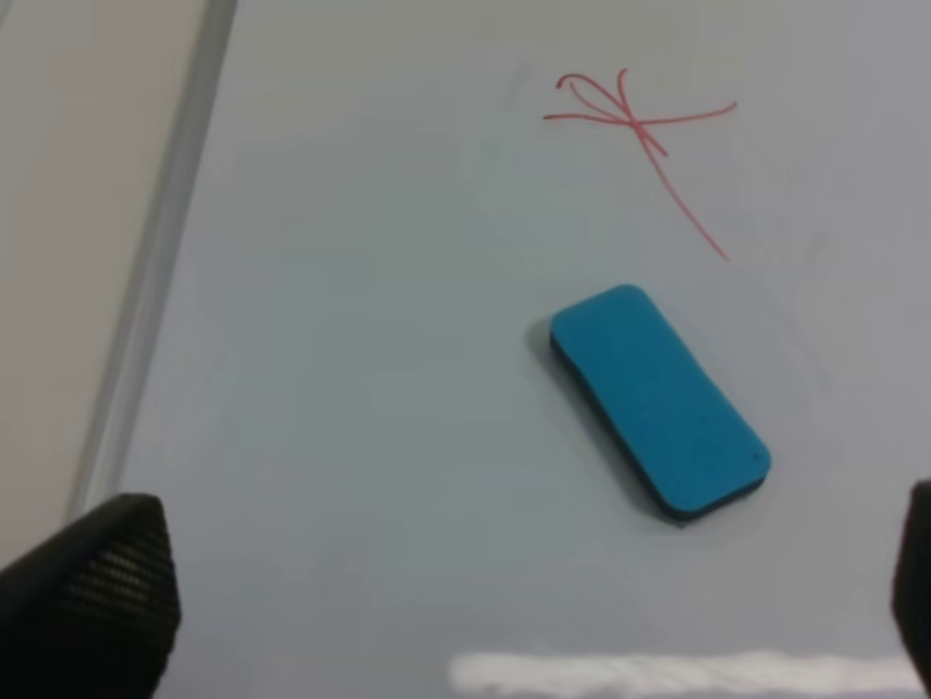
Suppose a half-photo thumbnail must exclude the eraser. Which half, right or left, should it show?
Answer: left
If the centre marker had to be moved to sit on the eraser, should the marker go right or left?
Answer: right
